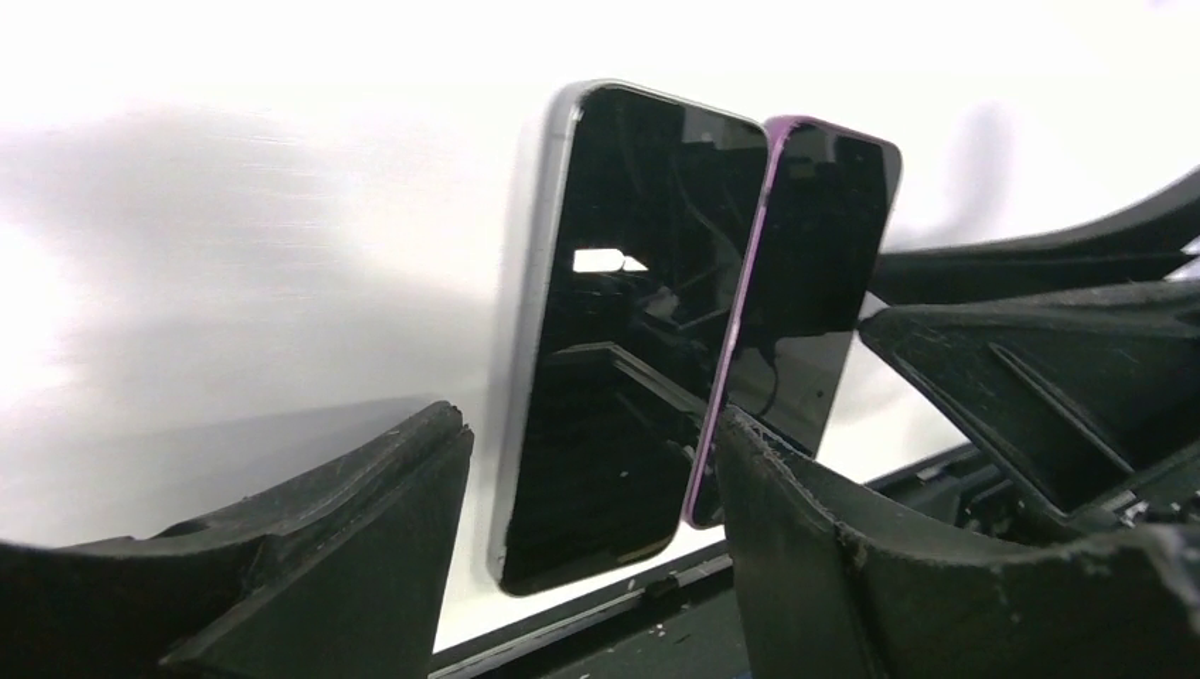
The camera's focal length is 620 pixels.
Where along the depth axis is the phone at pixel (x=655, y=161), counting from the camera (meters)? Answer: about 0.160m
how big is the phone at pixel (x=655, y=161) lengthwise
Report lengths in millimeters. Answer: about 144mm
